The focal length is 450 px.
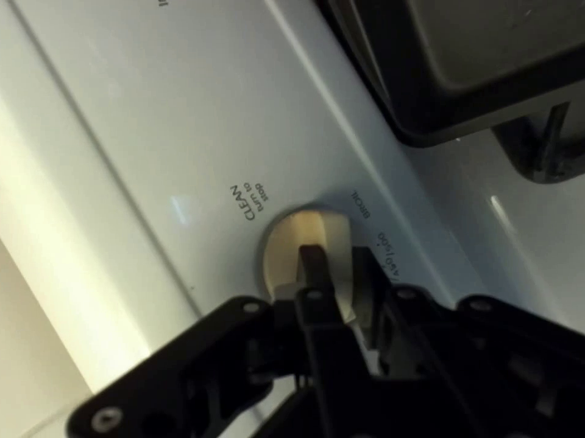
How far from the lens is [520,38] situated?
10.23 inches

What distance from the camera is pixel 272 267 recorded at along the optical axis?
171mm

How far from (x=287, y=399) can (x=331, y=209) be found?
11.2 cm

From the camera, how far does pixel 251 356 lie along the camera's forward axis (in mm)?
117

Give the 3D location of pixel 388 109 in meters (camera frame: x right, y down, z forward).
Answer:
(0.055, -0.064, 0.267)

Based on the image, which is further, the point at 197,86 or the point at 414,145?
the point at 414,145

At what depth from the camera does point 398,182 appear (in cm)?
21.8

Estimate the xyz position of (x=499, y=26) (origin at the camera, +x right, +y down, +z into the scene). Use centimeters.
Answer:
(11.6, -10.9, 26.3)

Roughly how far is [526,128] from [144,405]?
287mm

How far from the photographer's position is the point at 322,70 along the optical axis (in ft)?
0.698

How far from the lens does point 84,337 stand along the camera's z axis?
156 millimetres

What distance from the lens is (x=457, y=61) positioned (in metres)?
0.279

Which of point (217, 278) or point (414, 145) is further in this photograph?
point (414, 145)

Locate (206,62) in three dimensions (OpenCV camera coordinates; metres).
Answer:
(-0.036, -0.065, 0.183)

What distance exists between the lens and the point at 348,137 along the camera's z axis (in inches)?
8.26

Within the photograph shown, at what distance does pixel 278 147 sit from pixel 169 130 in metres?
0.047

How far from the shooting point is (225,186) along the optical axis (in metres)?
0.174

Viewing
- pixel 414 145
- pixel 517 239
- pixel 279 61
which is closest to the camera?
pixel 279 61

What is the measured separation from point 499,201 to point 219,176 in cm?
22.5

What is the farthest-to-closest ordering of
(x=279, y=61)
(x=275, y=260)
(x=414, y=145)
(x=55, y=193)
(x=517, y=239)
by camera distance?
(x=517, y=239) > (x=414, y=145) > (x=279, y=61) > (x=275, y=260) > (x=55, y=193)

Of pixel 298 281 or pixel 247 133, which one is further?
pixel 247 133

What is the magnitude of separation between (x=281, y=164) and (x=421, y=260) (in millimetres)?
80

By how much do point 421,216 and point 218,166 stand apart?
103mm
